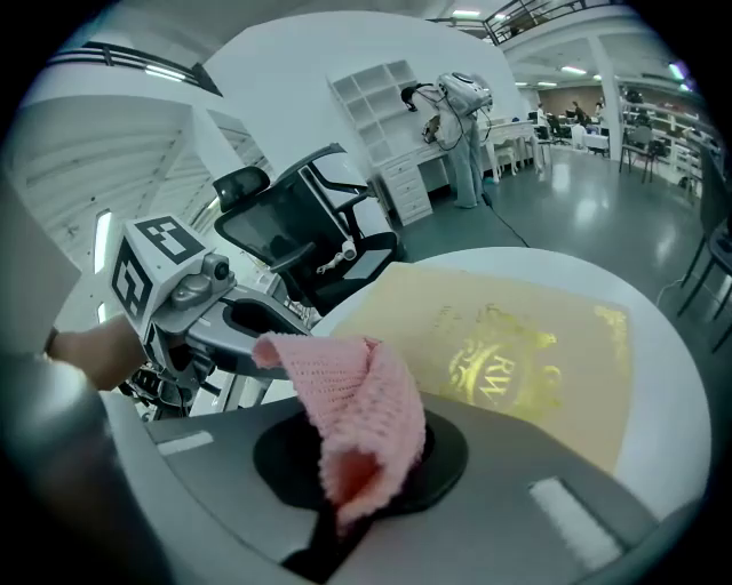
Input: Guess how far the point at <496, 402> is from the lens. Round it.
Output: about 8 centimetres
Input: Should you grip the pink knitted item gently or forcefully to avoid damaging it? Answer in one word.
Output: Gently
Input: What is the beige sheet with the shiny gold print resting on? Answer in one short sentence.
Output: The beige sheet is on a white table.
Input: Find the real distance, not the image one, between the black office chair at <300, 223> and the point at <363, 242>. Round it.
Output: about 42 centimetres
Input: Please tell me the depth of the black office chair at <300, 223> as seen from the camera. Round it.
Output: about 101 centimetres
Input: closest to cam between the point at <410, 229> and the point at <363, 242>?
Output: the point at <363, 242>
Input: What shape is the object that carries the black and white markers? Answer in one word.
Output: Cube
